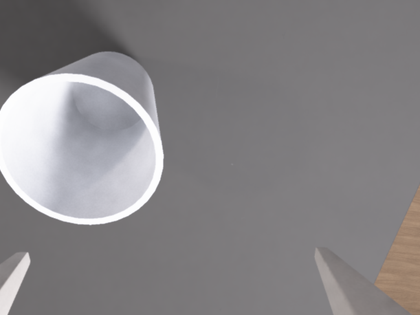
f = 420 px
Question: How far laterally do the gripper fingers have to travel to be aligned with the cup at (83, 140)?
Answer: 2.2 in left

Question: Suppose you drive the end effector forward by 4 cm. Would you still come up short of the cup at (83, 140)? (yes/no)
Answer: yes

